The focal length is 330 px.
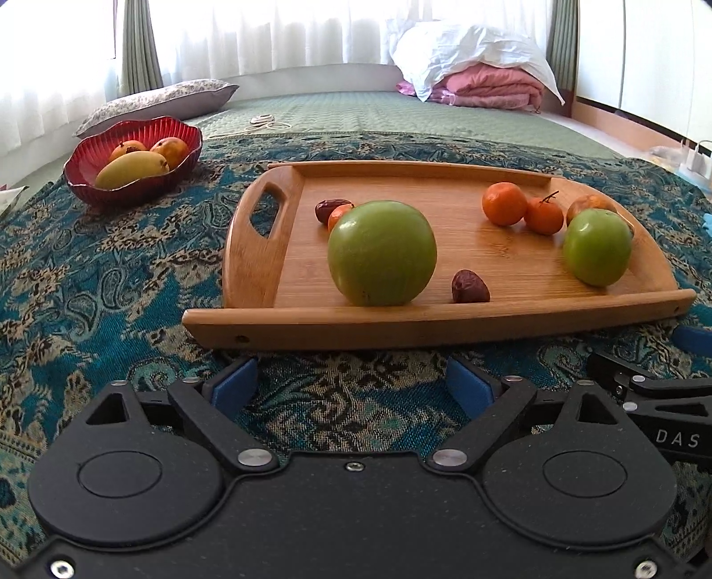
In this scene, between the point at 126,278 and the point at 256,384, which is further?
the point at 126,278

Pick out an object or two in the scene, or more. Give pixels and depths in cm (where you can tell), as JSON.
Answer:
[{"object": "tray", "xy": [312, 332], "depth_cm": 16.0}, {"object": "red fluted bowl", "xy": [135, 194], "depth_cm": 33.6}, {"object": "teal paisley-patterned cloth", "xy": [89, 276], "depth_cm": 23.0}, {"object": "large green apple", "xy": [382, 253], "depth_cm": 15.6}, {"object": "small orange tangerine", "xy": [338, 216]}]

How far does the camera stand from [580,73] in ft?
3.827

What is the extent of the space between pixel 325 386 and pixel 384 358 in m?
0.035

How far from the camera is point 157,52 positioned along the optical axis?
1.176m

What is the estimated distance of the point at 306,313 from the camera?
0.522 ft

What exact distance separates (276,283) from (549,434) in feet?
0.581

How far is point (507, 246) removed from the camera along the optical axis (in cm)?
24.9

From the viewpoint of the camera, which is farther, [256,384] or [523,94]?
[523,94]

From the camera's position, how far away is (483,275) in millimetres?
218

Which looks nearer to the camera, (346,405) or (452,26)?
(346,405)

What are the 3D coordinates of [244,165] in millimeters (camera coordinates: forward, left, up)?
(415, 149, 157)

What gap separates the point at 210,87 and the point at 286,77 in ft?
1.602

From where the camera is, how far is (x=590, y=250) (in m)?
0.190

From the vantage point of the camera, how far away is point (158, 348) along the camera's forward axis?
166mm

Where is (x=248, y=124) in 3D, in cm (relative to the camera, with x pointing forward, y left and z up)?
(78.7, 28.4, 41.7)

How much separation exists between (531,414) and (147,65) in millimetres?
1855

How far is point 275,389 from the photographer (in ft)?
0.501
